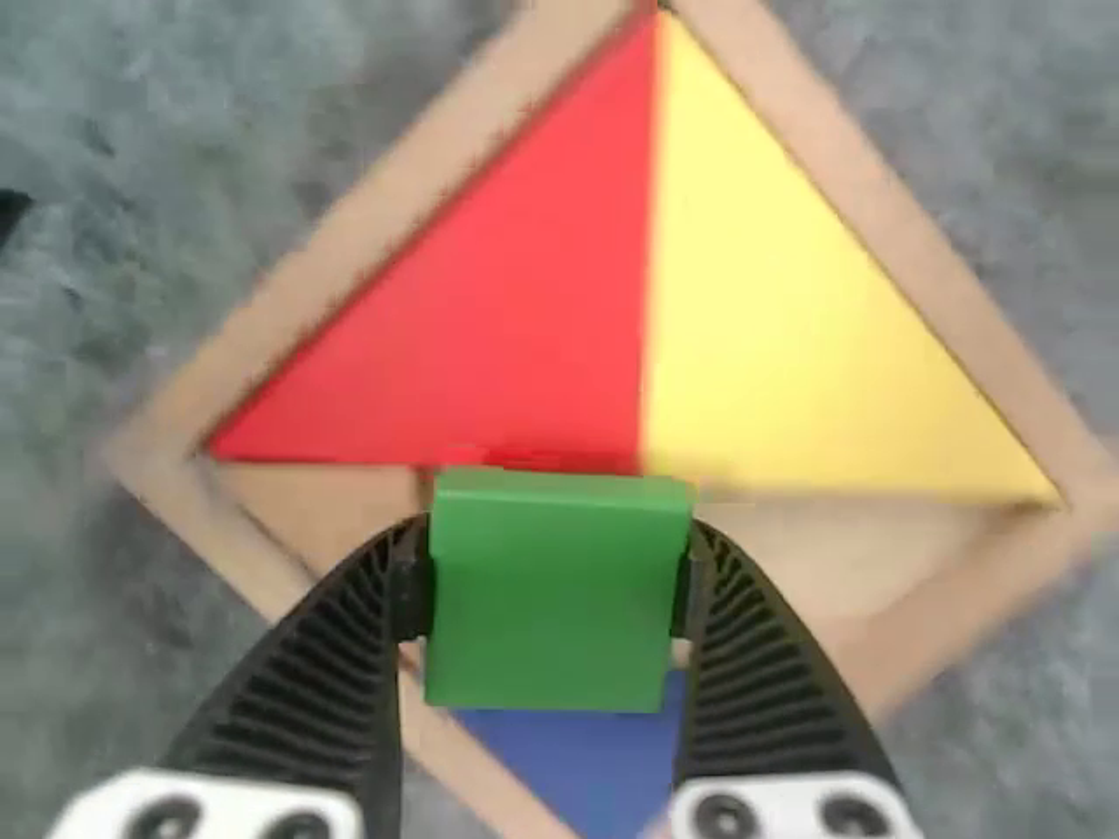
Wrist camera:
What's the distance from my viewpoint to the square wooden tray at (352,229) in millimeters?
123 mm
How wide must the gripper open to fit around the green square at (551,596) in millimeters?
34 mm
